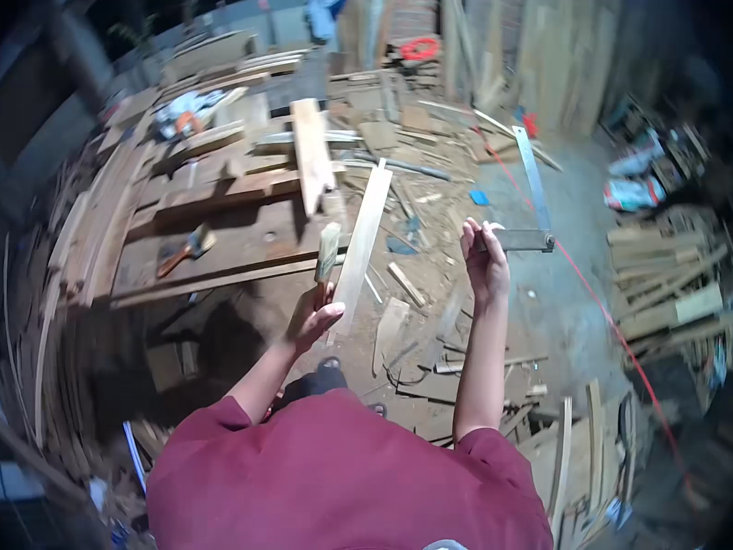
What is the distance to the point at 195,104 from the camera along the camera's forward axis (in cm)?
82.0

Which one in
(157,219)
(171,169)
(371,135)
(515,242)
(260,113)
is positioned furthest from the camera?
(371,135)

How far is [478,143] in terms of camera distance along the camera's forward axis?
68.08 inches

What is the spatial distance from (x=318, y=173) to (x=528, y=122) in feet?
6.997

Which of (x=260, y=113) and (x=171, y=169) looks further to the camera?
(x=260, y=113)

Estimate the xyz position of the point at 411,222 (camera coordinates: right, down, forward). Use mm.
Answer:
(261, -302, 1597)

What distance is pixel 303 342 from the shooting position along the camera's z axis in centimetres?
40.4

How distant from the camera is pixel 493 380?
38.6cm

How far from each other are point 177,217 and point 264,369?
1.645 feet

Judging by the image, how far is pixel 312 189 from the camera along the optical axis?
611 millimetres

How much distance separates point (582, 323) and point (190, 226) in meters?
2.062

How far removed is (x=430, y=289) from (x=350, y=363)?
1.856 ft

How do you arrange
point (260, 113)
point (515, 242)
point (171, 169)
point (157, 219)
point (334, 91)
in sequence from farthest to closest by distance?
point (334, 91)
point (260, 113)
point (171, 169)
point (157, 219)
point (515, 242)

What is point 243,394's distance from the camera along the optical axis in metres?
0.367

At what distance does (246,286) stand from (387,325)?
0.757m

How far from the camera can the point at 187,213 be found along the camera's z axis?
0.605 metres

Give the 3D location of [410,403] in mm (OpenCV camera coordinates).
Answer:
(222, 632, 1276)

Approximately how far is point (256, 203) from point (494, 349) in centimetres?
59.6

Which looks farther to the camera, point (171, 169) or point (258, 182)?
point (171, 169)

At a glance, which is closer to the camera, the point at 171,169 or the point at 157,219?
the point at 157,219

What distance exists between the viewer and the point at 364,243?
0.425m

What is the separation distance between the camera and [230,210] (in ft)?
2.026

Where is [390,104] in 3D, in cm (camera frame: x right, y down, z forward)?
(17.8, -122.1, 174.9)
